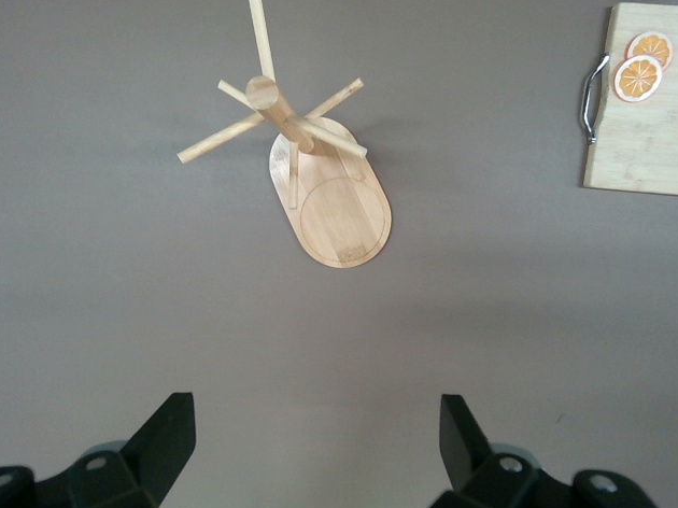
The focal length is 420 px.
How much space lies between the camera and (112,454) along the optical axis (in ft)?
0.359

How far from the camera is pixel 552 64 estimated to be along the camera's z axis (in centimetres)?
56.8

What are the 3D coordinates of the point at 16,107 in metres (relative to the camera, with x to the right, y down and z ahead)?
(-0.459, -0.209, 0.599)

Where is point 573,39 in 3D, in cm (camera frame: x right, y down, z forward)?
(31.8, -29.2, 56.3)

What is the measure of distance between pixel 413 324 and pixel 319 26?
441 mm

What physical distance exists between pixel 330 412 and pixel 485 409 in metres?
0.238

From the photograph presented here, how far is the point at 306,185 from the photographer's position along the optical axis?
0.589 m

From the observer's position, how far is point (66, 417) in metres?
0.655

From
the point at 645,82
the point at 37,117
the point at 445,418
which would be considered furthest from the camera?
the point at 37,117

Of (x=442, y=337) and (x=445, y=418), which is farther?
(x=442, y=337)

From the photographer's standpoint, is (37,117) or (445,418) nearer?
(445,418)

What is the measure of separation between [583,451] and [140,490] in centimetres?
73.8

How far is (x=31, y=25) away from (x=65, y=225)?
0.277 meters

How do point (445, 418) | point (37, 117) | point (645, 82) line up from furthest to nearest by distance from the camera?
1. point (37, 117)
2. point (645, 82)
3. point (445, 418)

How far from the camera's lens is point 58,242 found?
621 millimetres

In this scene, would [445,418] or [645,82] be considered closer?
[445,418]

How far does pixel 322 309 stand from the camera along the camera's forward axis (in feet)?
2.035

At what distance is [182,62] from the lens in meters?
0.584

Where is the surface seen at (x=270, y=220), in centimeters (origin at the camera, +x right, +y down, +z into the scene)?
(-9.9, -4.9, 60.7)

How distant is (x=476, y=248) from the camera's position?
0.602 m

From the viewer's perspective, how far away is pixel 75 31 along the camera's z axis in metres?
0.583

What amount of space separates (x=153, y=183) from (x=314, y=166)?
0.237 meters

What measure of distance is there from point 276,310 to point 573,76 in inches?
20.94
